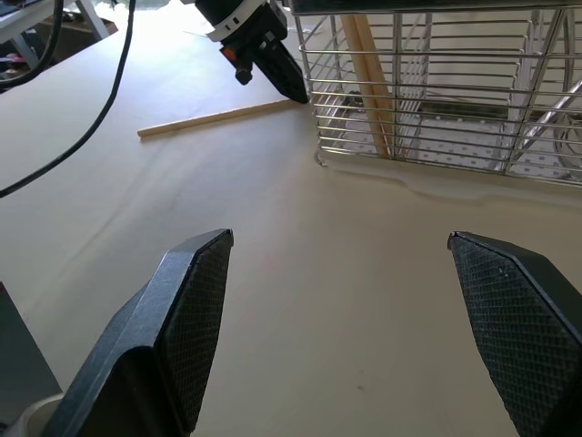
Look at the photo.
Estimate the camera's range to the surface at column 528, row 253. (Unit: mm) 76 mm
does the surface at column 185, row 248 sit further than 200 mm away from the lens no
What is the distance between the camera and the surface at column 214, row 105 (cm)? 43.1 cm
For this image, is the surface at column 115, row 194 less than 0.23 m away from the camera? no
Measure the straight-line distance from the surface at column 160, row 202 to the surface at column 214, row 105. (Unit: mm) 158 mm
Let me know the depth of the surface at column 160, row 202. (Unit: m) 0.336 m
